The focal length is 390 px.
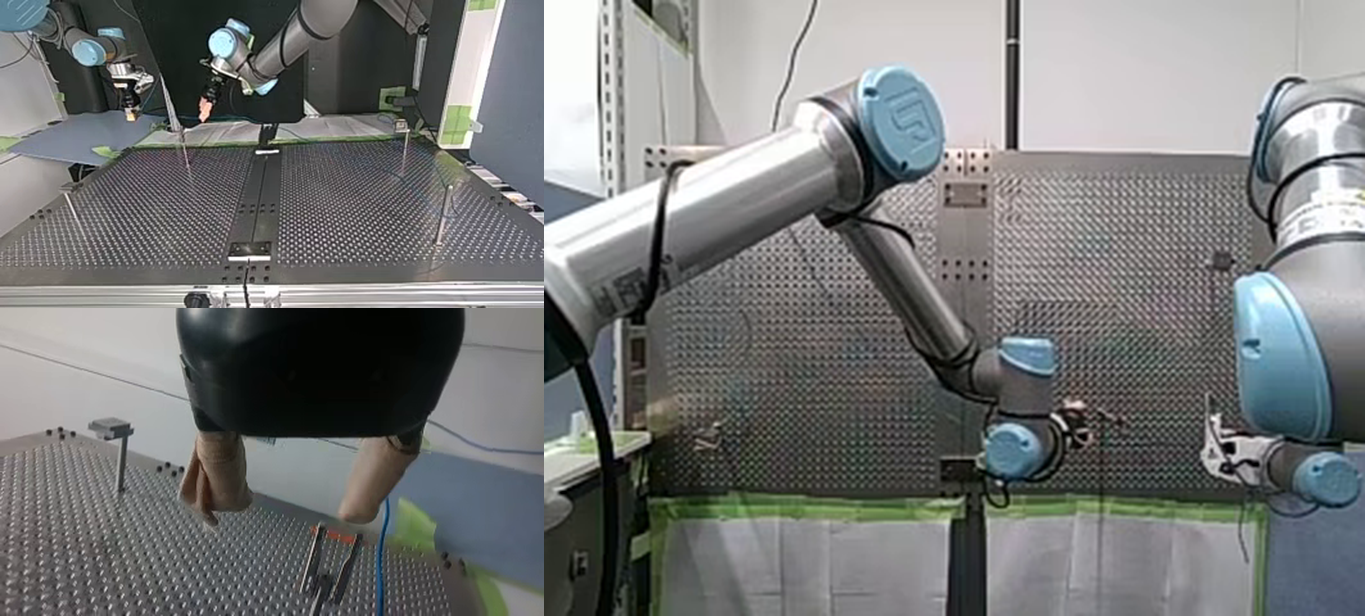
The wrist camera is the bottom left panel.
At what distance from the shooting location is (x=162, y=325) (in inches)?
53.15

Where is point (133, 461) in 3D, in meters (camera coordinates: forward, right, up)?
(0.733, -0.267, 0.024)

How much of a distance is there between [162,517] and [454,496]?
674mm

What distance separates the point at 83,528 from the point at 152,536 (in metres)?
0.09

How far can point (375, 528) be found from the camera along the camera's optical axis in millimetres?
729

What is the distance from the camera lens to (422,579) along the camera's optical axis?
0.60 metres

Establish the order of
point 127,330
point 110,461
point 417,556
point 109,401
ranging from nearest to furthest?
point 417,556, point 110,461, point 109,401, point 127,330

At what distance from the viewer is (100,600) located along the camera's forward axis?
1.303ft

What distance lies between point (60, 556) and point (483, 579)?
2.059 feet

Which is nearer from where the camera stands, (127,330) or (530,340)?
(530,340)

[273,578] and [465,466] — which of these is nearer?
[273,578]

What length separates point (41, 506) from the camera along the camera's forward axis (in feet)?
1.73

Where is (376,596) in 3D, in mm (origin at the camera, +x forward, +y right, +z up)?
(523, 134, -163)

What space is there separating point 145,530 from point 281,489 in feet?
2.28

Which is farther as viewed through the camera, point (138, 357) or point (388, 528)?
point (138, 357)

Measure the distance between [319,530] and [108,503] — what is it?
0.40 m

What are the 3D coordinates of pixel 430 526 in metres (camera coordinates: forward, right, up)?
(0.725, 0.286, -0.098)

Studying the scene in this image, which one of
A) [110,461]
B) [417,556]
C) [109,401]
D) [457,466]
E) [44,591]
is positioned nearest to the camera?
[44,591]

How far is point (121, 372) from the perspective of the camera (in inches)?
50.30

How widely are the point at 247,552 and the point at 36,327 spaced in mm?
1436

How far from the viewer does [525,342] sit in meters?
1.08

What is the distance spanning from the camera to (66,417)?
130.2cm

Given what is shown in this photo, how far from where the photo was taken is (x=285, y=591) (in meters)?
0.48
